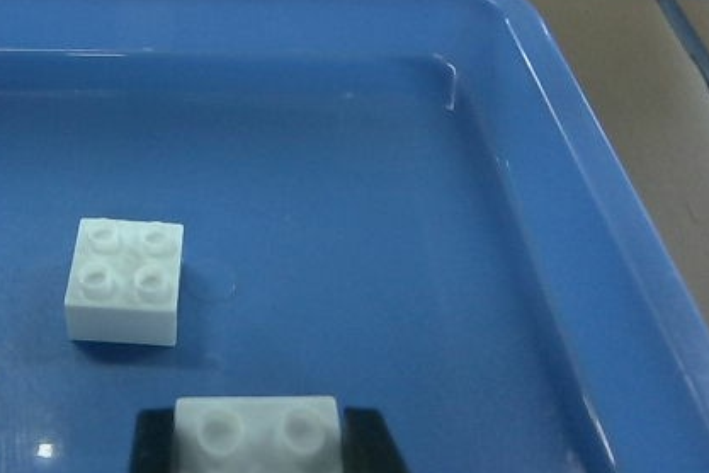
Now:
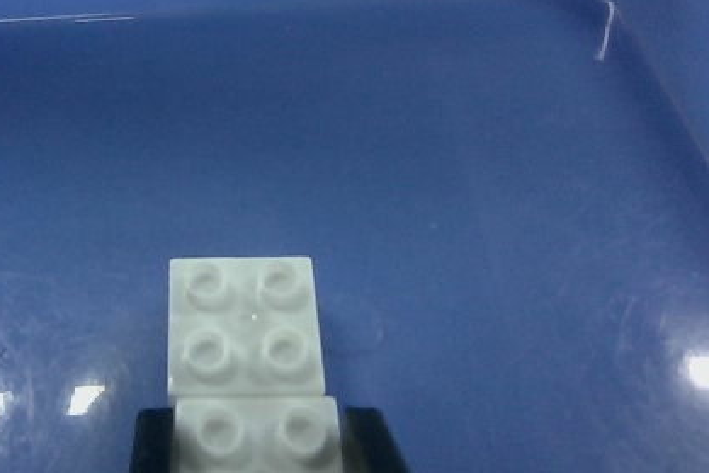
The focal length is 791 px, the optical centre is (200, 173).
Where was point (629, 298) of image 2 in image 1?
[427, 277]
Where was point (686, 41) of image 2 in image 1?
[500, 98]
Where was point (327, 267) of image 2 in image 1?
[205, 242]
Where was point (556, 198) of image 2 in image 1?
[387, 205]
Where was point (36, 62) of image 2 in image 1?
[6, 82]
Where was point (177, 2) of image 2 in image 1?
[121, 45]
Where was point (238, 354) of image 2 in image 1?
[118, 282]
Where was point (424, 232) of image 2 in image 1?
[282, 222]
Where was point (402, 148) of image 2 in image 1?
[277, 163]
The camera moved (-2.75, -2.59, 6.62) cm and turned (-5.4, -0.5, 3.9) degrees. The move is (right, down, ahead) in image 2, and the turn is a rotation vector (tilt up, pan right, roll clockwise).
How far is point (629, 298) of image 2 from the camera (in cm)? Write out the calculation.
Same point in image 1: (427, 277)
Lens distortion: small
With the camera's turn undone = (427, 277) rotated by (5.4, 0.5, -3.9) degrees = (437, 186)
Parallax in x = 437 − 629 = -192 px
Pixels from centre = 437 − 200 = 237 px
Depth = (focal length × move right − pixels from centre × move ahead) / parallax = (791 × (-2.75) − 237 × 6.62) / (-192) = (-2175.25 − 1568.94) / (-192) = -3744.19 / (-192) = 19.5 cm
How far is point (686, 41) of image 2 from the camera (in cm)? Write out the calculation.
Same point in image 1: (500, 98)
Lens distortion: small
With the camera's turn undone = (500, 98) rotated by (5.4, 0.5, -3.9) degrees = (504, 1)
Parallax in x = 504 − 686 = -182 px
Pixels from centre = 504 − 200 = 304 px
Depth = (focal length × move right − pixels from centre × move ahead) / parallax = (791 × (-2.75) − 304 × 6.62) / (-182) = (-2175.25 − 2012.48) / (-182) = -4187.73 / (-182) = 23.0 cm
